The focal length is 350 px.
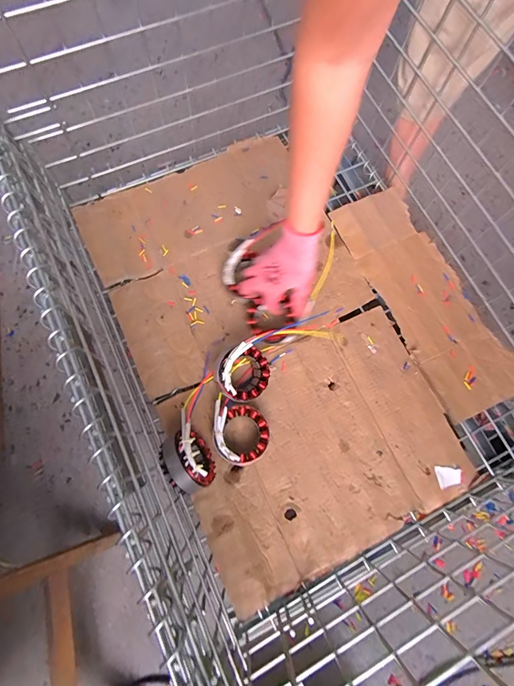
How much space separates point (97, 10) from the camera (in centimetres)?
41.9

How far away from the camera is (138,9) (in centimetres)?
43.6

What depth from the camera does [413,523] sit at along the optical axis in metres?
0.55

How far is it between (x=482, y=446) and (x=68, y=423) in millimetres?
748

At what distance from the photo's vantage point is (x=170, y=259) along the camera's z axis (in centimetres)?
64.2

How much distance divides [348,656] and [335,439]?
272mm

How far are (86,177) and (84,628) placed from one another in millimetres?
778

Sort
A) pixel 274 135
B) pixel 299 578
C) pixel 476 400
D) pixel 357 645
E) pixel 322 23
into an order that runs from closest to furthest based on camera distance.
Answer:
1. pixel 322 23
2. pixel 357 645
3. pixel 299 578
4. pixel 476 400
5. pixel 274 135

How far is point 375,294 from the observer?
2.138 feet

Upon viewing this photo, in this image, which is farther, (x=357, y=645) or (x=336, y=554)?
(x=336, y=554)

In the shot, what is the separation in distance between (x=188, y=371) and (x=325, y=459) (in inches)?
10.43

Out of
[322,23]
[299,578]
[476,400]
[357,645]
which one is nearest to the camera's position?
[322,23]

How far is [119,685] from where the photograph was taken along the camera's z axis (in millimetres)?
575

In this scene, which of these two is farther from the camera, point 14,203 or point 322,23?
point 14,203

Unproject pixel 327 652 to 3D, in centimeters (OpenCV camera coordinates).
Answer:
(7.5, 33.0, 37.8)

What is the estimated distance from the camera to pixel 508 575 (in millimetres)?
349

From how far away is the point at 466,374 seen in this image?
60.9 centimetres

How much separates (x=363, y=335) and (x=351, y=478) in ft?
0.78

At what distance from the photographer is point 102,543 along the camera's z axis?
1.954 feet

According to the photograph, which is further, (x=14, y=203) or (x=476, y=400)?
(x=476, y=400)

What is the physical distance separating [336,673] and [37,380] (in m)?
0.67

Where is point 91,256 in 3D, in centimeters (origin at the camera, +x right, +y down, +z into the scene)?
(-29.2, -15.2, 61.6)

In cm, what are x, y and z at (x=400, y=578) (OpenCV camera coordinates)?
(17.4, 28.7, 43.4)
